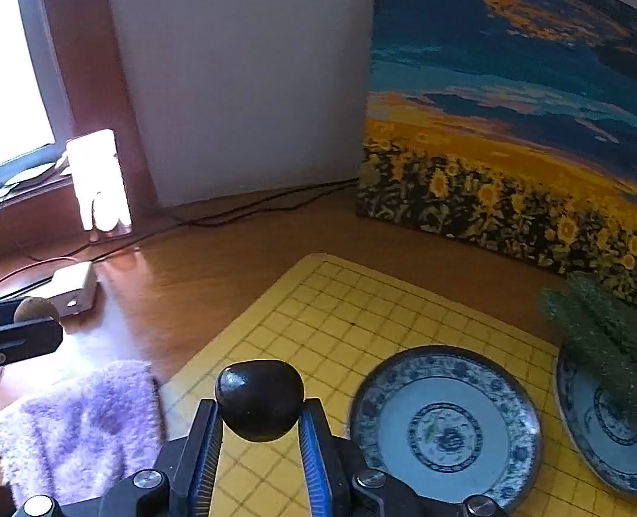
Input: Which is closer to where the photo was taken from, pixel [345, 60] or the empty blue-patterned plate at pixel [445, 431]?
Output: the empty blue-patterned plate at pixel [445, 431]
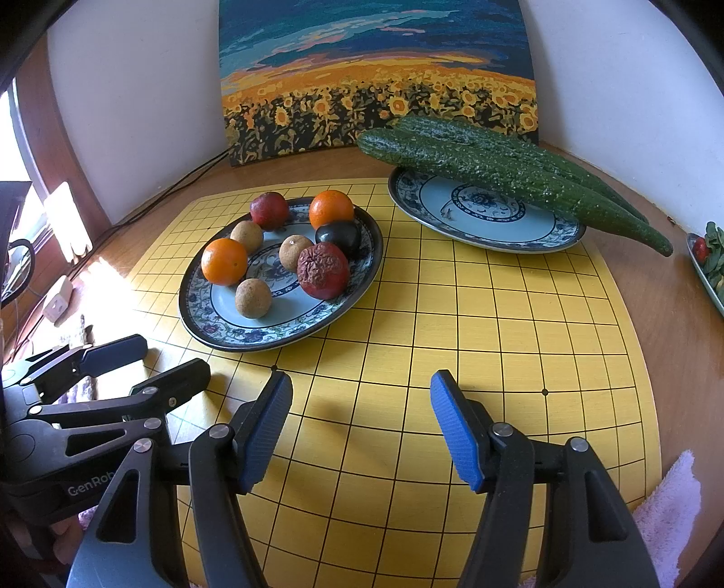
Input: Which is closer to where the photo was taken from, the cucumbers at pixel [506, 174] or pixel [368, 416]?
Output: pixel [368, 416]
